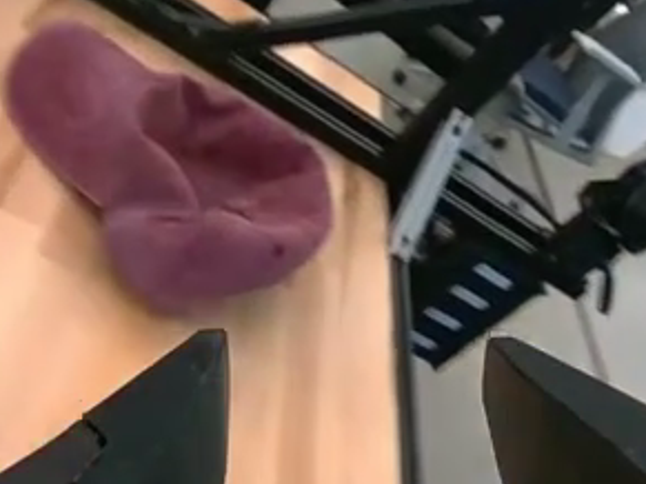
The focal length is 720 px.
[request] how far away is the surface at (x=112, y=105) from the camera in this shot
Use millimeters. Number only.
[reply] 516
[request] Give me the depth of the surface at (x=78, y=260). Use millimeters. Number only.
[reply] 496
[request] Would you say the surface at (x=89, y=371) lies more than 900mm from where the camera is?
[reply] nope
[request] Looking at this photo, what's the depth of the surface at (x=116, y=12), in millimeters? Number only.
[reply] 689
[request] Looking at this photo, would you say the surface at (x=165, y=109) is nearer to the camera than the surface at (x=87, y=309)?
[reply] nope
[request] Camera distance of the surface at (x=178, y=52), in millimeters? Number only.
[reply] 713
